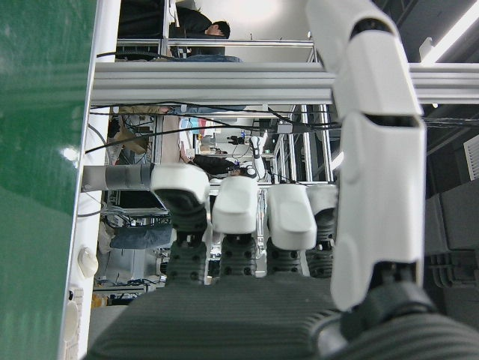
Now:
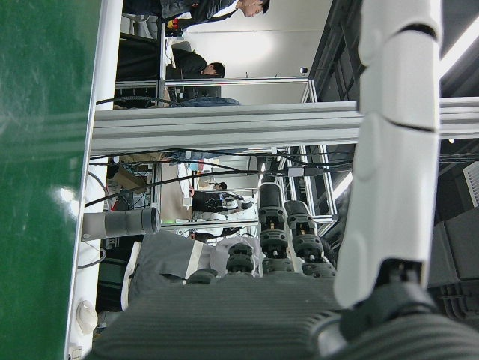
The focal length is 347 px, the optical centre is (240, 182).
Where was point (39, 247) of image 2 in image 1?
[49, 174]
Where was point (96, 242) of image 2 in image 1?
[97, 194]
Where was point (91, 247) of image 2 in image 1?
[92, 199]
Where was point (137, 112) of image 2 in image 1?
[137, 65]
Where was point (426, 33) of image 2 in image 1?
moved
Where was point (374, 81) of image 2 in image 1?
moved
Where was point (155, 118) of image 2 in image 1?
[154, 71]
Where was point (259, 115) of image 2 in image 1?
[255, 72]
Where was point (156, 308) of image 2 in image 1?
on the gripper
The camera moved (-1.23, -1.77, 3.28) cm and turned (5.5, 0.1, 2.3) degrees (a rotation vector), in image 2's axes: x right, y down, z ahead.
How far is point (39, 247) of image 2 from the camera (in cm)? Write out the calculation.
Same point in image 1: (49, 174)
Lens distortion: small
Without the rotation = (49, 174) rotated by (-5.5, -0.1, -2.3) degrees = (48, 215)
Disparity in y = 215 - 247 = -32 px
Pixels from centre = 215 - 182 = 33 px
Depth = (focal length * move down - pixels from centre * move ahead) / disparity = (347 * (-1.77) - 33 * 3.28) / (-32) = (-614.19 - 108.24) / (-32) = -722.43 / (-32) = 22.6 cm
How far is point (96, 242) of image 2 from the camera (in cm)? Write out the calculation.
Same point in image 1: (97, 194)
Lens distortion: small
Without the rotation = (97, 194) rotated by (-5.5, -0.1, -2.3) degrees = (96, 233)
Disparity in y = 233 - 242 = -9 px, too small to triangulate
Estimated depth ≈ 106.0 cm
